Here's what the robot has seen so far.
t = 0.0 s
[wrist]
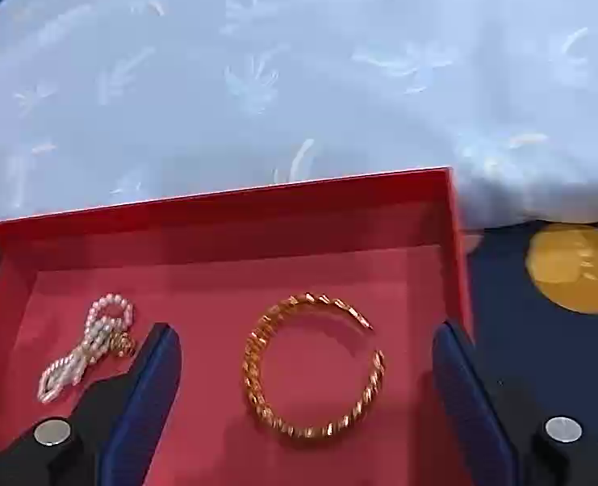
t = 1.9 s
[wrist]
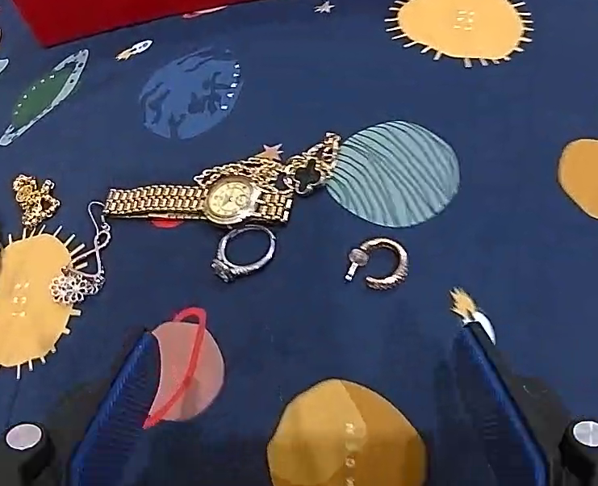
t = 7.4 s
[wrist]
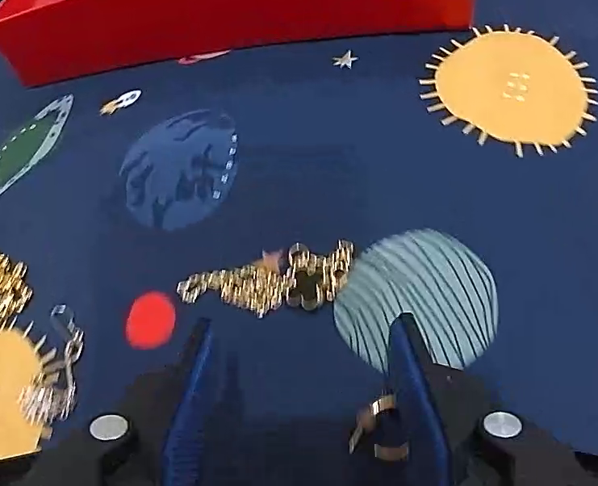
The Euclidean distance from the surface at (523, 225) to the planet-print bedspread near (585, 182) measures 3.0 cm.
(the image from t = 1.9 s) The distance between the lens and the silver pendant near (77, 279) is 18.5 cm.
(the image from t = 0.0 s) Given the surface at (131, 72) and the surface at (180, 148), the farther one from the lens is the surface at (131, 72).
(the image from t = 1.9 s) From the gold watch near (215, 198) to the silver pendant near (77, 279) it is 6.5 cm.
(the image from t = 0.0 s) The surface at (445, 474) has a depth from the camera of 16.2 cm.
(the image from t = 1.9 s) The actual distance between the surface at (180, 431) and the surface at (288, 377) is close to 4.0 cm.
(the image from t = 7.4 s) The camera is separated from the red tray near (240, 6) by 19.3 cm.
